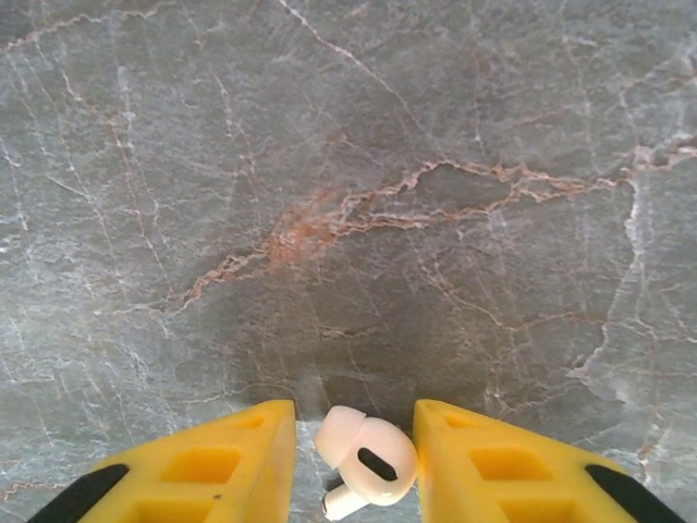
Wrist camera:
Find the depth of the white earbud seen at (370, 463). Close to 8.6 centimeters.
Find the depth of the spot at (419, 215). Close to 8.0 centimeters.
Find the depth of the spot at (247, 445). Close to 7.0 centimeters.
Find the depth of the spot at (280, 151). Close to 8.1 centimeters.
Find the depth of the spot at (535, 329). Close to 8.3 centimeters.
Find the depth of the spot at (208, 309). Close to 9.3 centimeters.
